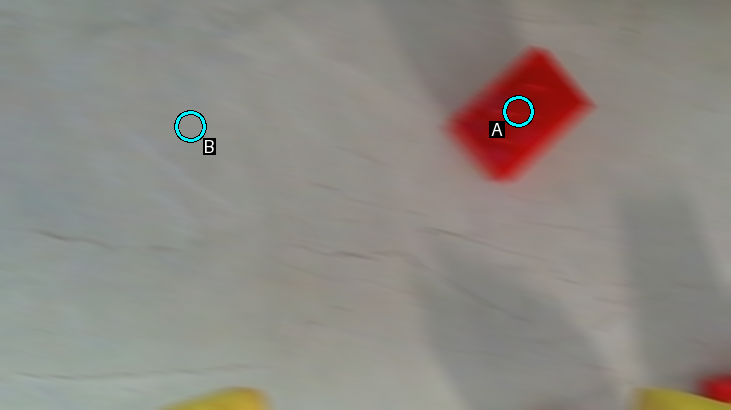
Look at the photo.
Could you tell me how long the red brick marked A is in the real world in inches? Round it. 2
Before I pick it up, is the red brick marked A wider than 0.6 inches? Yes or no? Yes.
